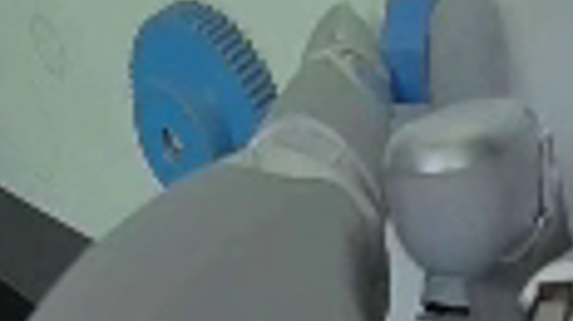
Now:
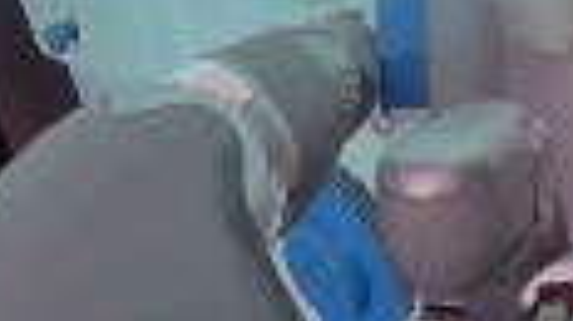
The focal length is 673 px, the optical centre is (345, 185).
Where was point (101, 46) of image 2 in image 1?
out of view
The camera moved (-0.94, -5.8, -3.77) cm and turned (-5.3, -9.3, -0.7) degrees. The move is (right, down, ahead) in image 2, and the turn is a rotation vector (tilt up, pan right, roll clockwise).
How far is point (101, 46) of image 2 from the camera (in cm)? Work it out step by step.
Match in image 1: out of view, so can't triangulate
Depth by eye ≈ 30.5 cm
